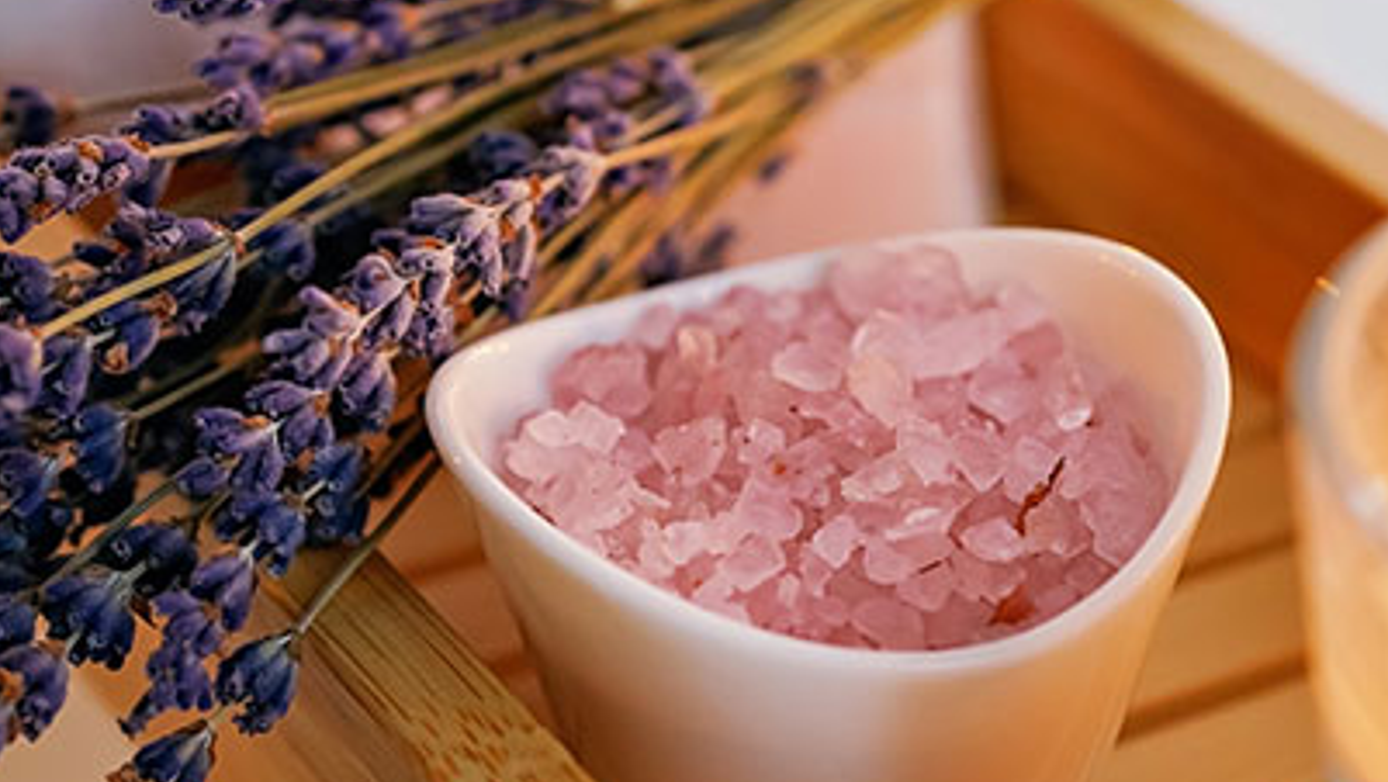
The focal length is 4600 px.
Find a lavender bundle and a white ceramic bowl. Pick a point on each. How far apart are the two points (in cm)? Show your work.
Lavender bundle: at (306, 261), depth: about 50.8 cm
White ceramic bowl: at (849, 728), depth: about 46.3 cm
Difference in the image plane: about 7.7 cm
Depth difference = 50.8 - 46.3 = 4.5 cm
Straight-line distance = sqrt(difference in the image plane^2 + depth difference^2) = sqrt(7.7^2 + 4.5^2) = 8.9 cm
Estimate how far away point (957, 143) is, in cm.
64.4
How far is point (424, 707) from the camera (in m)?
0.481
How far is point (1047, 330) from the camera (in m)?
0.504
